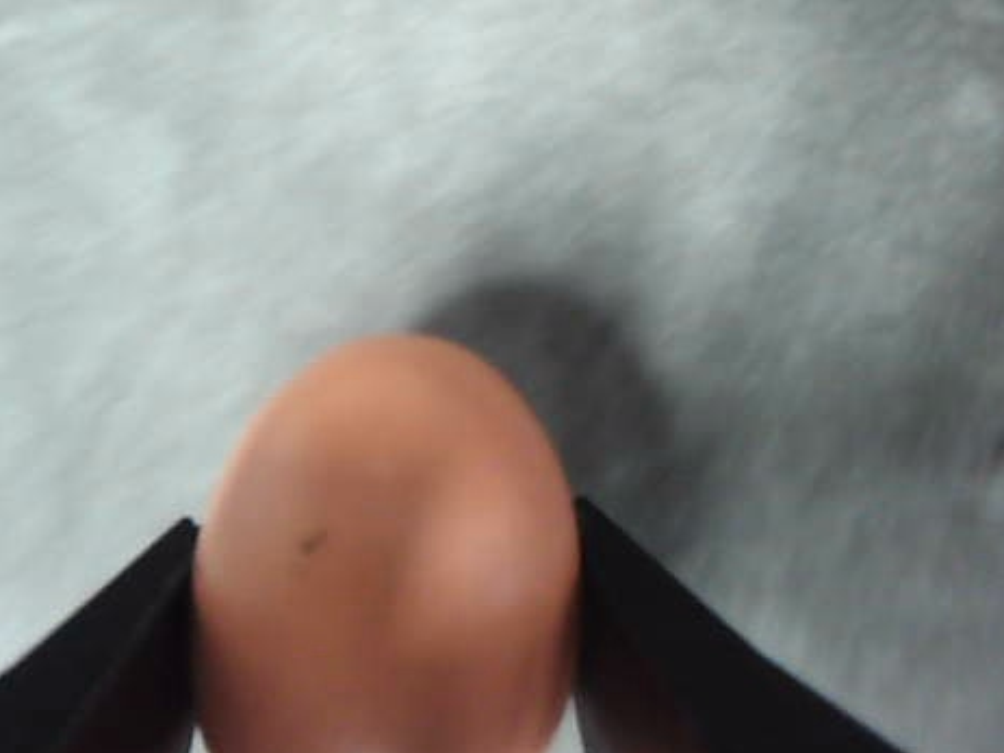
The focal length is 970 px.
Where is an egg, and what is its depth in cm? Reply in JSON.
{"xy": [389, 550], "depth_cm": 8.9}
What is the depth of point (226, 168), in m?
0.148
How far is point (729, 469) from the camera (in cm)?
12.6
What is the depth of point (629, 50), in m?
0.132
